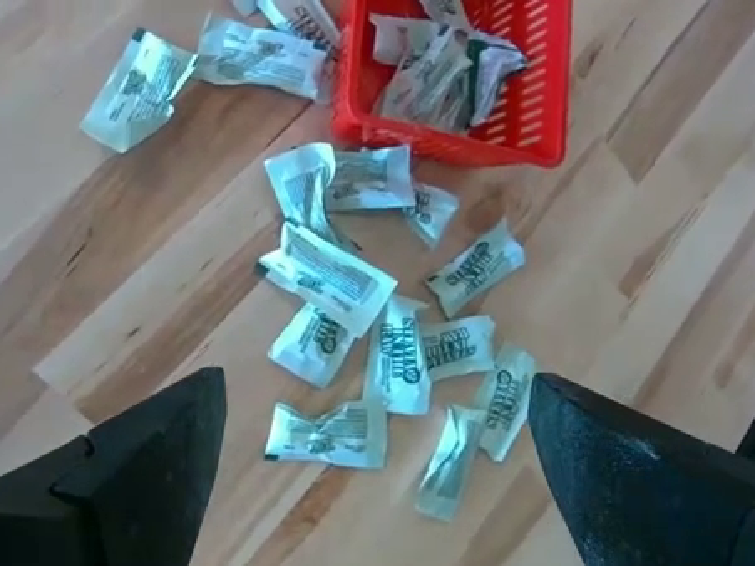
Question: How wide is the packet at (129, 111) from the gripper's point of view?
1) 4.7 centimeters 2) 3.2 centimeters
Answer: 2

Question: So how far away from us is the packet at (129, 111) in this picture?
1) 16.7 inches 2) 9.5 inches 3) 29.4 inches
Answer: 2

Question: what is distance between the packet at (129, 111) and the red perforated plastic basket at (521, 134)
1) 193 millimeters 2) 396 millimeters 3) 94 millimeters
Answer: 1

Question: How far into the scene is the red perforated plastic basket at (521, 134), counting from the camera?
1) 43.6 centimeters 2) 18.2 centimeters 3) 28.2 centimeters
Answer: 3

